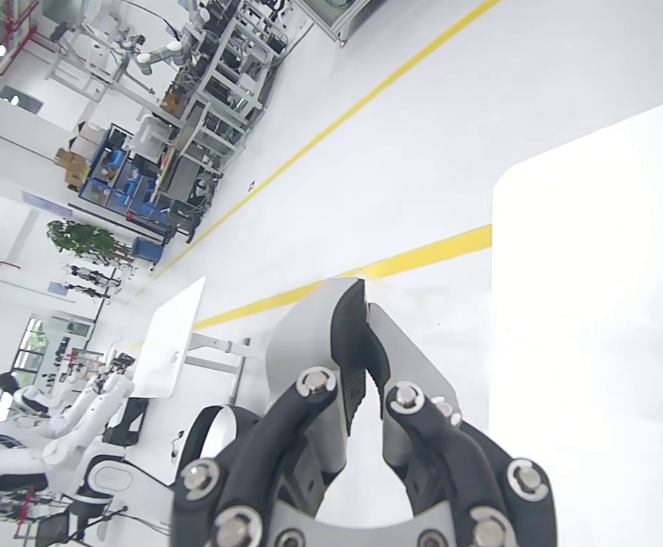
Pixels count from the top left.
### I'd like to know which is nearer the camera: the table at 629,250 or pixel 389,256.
The table at 629,250.

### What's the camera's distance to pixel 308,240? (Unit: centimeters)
232.7 cm.

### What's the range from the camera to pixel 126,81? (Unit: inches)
201.6 in.

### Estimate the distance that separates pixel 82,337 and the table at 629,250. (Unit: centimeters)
856.3 cm.

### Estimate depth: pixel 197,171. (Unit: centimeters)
495.7 cm.

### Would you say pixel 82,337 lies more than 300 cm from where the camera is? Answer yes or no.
Yes.

